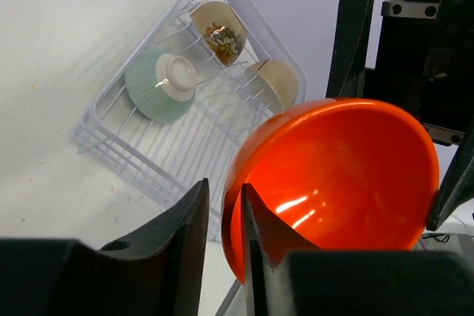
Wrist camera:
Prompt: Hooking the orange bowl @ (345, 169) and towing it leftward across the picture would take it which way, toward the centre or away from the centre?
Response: toward the centre

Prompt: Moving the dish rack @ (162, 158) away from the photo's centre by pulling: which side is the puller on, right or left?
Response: left

